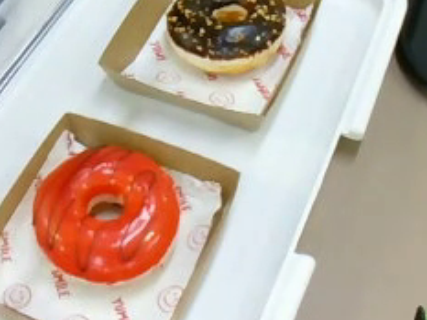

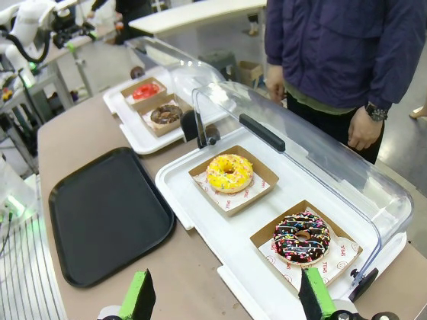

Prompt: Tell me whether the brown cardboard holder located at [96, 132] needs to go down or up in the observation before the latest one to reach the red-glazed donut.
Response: down

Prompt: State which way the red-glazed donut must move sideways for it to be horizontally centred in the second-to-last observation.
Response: right

